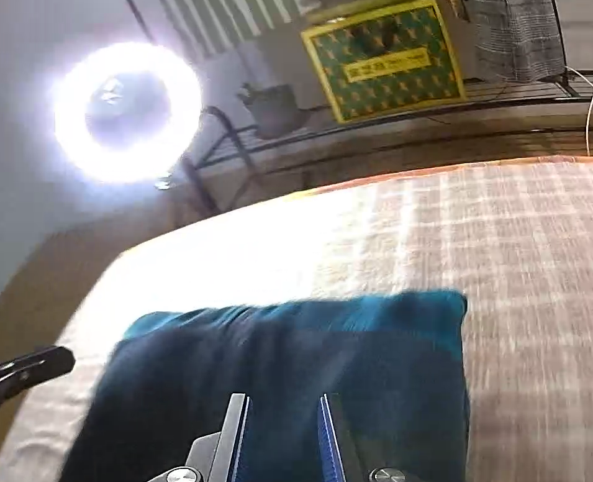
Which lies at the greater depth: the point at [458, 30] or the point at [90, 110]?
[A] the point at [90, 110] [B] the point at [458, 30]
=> B
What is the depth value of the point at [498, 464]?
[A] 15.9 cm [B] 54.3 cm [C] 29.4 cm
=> A
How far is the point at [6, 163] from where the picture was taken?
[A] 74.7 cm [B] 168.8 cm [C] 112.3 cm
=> B
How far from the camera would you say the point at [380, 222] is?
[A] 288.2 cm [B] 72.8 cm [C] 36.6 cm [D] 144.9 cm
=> C
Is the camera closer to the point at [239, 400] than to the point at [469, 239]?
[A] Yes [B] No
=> A
